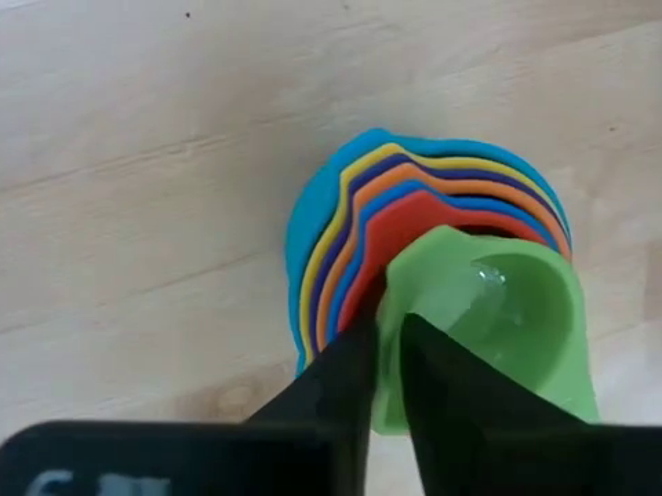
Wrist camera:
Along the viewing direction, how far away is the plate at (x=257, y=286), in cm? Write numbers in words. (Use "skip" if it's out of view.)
skip
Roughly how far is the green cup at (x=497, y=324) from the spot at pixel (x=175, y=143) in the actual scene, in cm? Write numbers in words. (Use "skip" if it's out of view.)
Twelve centimetres
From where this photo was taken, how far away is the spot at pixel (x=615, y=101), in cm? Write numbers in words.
Eighteen centimetres
